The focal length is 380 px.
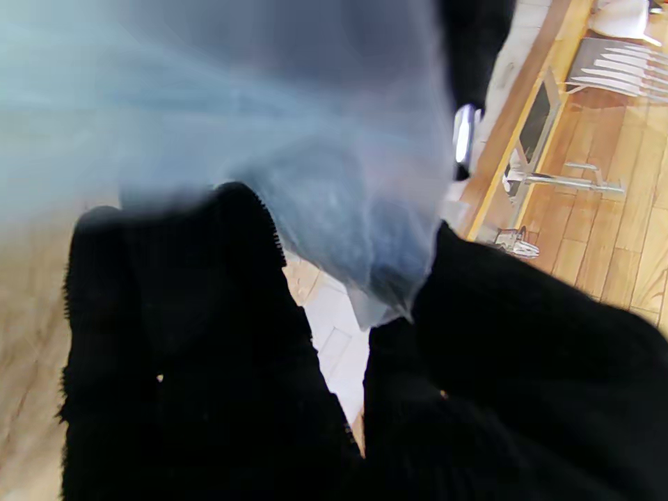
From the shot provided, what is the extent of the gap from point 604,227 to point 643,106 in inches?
10.43

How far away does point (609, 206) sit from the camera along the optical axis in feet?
1.890

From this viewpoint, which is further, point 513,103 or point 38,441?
point 513,103

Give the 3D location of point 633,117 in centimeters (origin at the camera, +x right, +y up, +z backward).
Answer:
(48.0, 21.5, -65.6)

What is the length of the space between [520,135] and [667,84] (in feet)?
0.816

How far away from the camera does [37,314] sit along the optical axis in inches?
6.48

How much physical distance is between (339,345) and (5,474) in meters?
0.378

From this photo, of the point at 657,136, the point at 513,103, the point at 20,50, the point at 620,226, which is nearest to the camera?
the point at 20,50

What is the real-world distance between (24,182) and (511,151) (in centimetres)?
68.2

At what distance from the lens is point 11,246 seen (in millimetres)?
142

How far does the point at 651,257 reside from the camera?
526 mm

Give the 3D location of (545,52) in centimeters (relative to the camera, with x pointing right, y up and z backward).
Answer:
(40.1, 37.9, -76.4)

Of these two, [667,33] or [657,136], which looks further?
[667,33]

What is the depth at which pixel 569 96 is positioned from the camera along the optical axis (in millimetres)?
700

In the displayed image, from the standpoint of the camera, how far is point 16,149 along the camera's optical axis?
5.13 inches

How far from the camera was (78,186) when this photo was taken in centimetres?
15.5

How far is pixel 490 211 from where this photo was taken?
0.608 metres

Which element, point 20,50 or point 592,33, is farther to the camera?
point 592,33

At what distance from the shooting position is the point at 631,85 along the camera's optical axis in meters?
0.684

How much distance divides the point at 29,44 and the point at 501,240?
57.7cm

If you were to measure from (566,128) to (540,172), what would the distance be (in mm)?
107

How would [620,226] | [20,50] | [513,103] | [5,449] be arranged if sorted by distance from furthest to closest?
1. [513,103]
2. [620,226]
3. [5,449]
4. [20,50]

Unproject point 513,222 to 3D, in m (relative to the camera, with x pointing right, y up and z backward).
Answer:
(0.263, 0.042, -0.590)
